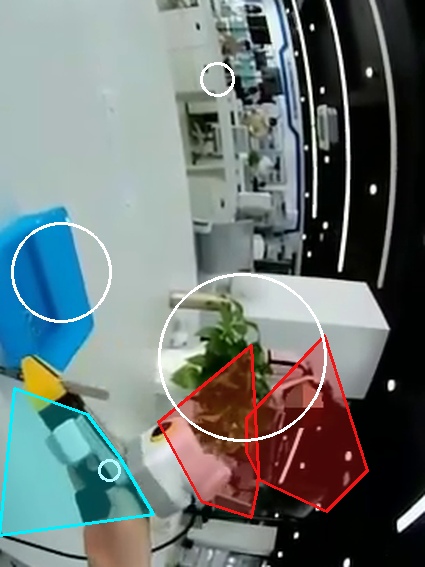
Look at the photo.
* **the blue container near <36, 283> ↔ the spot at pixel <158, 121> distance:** 674 mm
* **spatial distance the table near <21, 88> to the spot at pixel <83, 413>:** 387 mm
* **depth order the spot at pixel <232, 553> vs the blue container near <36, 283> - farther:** the spot at pixel <232, 553>
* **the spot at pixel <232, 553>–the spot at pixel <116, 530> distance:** 6766 mm
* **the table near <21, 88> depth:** 306 mm
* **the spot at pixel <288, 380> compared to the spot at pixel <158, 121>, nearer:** the spot at pixel <158, 121>
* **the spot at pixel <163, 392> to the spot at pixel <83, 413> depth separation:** 603 mm
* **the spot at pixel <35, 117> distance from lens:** 341 mm
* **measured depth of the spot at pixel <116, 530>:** 202 mm
